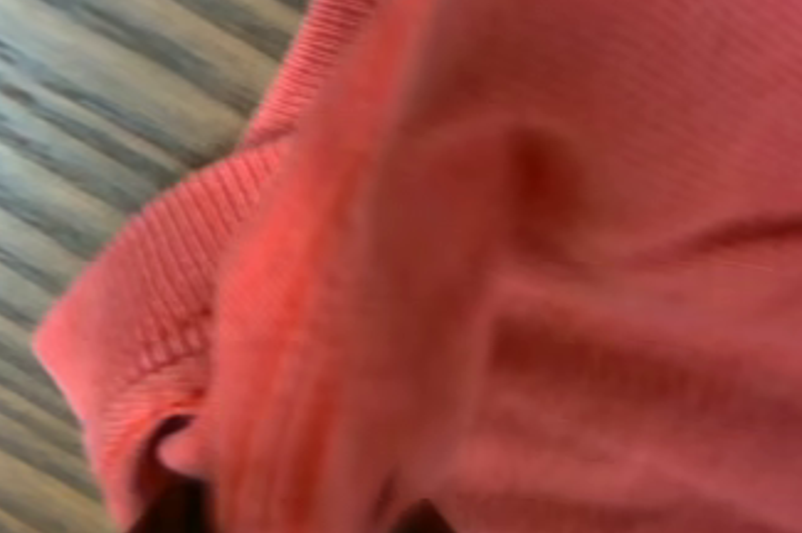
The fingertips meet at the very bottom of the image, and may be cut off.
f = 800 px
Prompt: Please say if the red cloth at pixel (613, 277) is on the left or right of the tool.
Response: Right, as far as I can tell.

